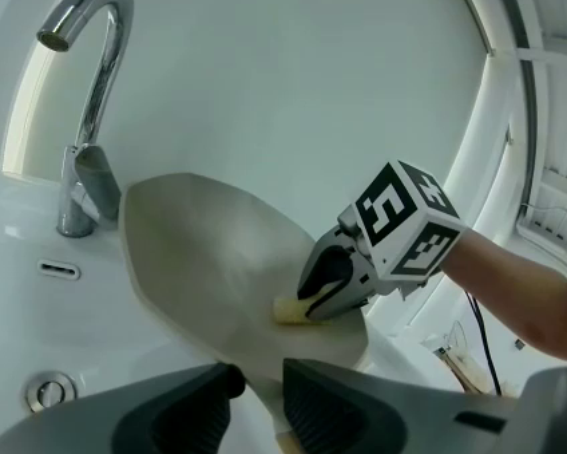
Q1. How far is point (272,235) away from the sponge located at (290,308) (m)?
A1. I get 0.139 m.

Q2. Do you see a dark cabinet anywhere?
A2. Nope.

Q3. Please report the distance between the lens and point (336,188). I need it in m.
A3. Looks like 0.619 m.

